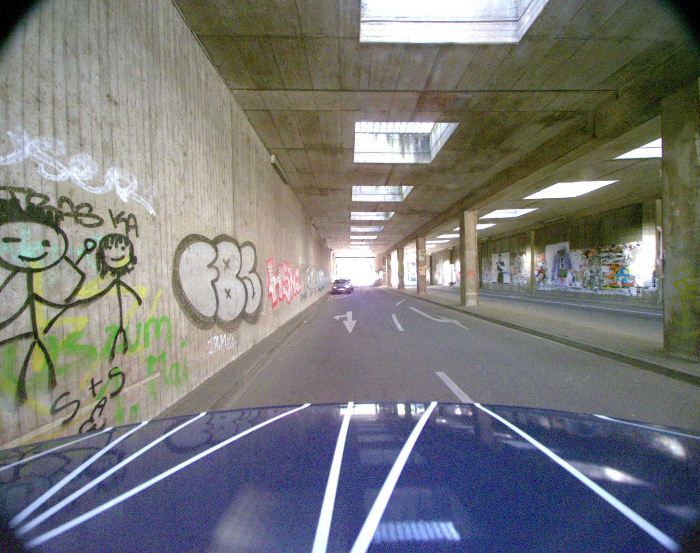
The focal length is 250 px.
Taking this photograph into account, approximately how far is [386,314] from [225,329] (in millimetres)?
7343

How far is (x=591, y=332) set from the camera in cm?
615

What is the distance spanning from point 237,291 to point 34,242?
303 cm

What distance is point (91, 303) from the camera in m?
2.03

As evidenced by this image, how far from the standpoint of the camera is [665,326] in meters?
3.83

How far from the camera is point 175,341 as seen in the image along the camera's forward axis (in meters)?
3.00

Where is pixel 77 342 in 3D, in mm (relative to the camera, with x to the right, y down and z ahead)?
(-2152, 498, 1933)

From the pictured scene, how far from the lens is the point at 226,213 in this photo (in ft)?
14.1

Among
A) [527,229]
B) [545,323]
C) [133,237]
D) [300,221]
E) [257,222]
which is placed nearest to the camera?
[133,237]

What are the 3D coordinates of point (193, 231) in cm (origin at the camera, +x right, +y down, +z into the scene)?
(-220, -66, 343)

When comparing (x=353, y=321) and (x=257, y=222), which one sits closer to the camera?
(x=257, y=222)

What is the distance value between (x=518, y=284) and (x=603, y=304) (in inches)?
305

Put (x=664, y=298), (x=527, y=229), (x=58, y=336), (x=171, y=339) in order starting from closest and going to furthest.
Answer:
1. (x=58, y=336)
2. (x=171, y=339)
3. (x=664, y=298)
4. (x=527, y=229)

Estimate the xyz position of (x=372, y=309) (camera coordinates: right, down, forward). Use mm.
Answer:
(1045, 1501, 12326)

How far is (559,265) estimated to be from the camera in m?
15.6

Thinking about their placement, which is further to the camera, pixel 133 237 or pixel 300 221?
pixel 300 221

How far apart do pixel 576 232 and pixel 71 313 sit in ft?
65.7

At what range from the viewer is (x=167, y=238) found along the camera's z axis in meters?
2.90

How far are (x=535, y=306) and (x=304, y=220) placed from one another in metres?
12.0

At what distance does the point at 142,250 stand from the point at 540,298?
63.2ft

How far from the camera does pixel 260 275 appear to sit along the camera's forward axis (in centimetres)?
590

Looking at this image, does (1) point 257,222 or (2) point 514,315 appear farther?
(2) point 514,315

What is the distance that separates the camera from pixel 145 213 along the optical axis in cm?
262
